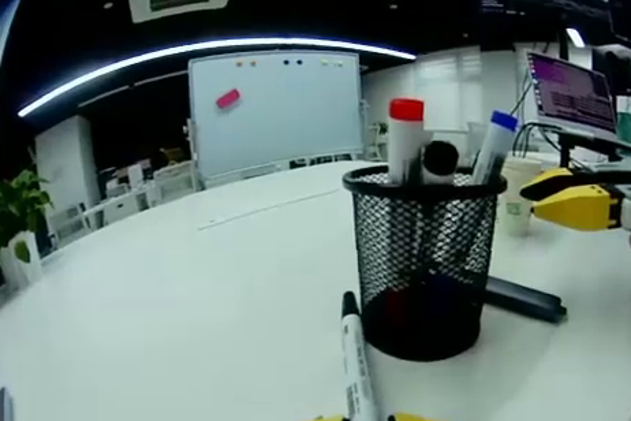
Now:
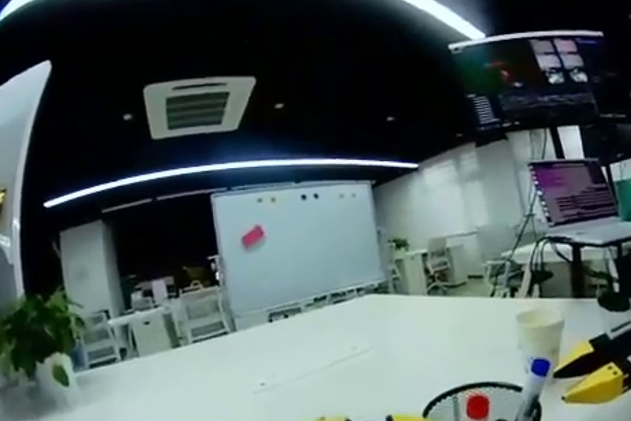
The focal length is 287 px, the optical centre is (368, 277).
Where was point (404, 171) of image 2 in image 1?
[400, 61]
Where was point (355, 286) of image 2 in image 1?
[333, 153]
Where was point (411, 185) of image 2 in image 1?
[406, 76]
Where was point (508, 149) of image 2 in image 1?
[514, 61]
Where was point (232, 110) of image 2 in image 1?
out of view
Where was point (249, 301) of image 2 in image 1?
[220, 165]
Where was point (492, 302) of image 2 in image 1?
hidden
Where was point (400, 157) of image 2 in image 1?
[397, 46]
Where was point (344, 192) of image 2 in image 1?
[330, 61]
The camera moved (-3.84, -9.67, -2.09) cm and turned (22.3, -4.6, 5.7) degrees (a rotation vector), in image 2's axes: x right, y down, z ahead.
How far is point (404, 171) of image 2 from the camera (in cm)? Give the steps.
Match in image 1: (400, 61)
Lens distortion: too large to triangulate
Estimated depth ≈ 598.0 cm
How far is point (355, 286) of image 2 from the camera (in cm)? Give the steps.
Match in image 1: (333, 153)
Lens distortion: too large to triangulate
Estimated depth ≈ 158.7 cm
